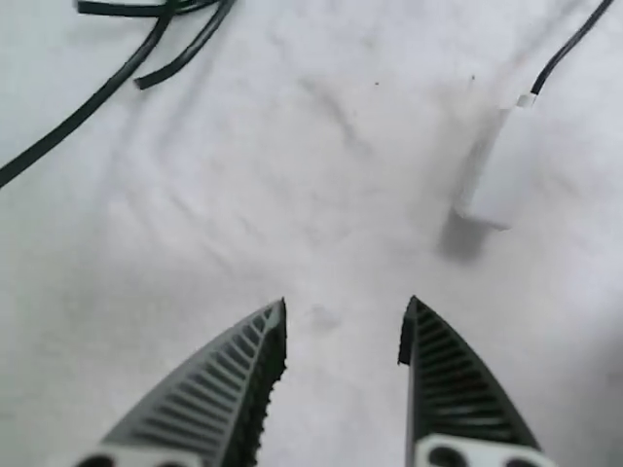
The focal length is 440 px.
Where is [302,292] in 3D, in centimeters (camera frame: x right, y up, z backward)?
(-0.5, -2.9, -22.0)

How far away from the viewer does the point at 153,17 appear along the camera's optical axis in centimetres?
21.0

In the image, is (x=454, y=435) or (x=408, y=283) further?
(x=408, y=283)

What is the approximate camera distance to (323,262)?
0.712ft

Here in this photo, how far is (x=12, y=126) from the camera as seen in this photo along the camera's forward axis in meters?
0.223

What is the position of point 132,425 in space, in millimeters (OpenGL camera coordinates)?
(-33, -35, -81)

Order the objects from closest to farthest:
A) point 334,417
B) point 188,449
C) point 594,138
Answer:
point 188,449, point 594,138, point 334,417

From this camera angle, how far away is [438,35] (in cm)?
20.0

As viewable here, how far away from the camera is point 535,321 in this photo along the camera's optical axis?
8.29 inches

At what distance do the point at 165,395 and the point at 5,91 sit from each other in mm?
209

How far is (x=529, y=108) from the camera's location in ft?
0.655

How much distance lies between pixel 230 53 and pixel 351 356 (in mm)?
159

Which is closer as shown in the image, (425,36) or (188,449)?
(188,449)

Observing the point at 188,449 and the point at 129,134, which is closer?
the point at 188,449

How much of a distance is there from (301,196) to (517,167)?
0.100 m

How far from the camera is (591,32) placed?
0.194m

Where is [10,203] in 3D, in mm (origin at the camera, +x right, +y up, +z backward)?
(-156, 16, -228)

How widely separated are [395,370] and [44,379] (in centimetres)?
18.8

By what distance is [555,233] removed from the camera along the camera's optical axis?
0.205 metres

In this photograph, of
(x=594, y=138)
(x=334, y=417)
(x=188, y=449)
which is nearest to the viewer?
(x=188, y=449)

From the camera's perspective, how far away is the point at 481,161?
0.665 ft

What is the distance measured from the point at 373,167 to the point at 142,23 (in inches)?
5.11

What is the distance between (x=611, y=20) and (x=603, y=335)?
143 millimetres
